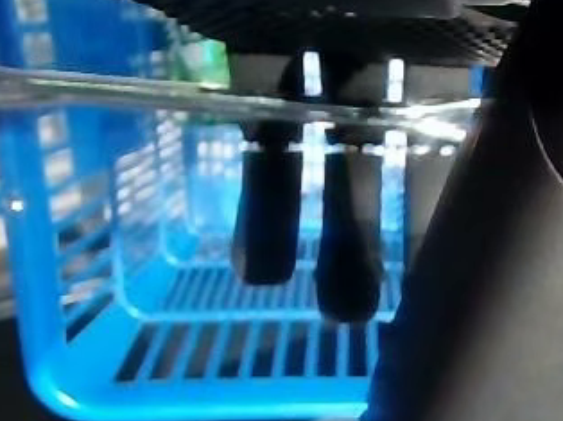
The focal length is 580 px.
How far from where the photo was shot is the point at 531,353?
0.187ft

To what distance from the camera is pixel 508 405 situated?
2.37 inches

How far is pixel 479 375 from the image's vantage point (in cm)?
6.0

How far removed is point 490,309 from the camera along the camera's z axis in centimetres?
5.7

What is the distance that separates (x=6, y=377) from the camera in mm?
574

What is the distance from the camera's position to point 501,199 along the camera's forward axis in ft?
0.181

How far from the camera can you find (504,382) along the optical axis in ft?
0.194

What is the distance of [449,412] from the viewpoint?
0.063 meters

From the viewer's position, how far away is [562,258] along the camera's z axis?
0.171 ft
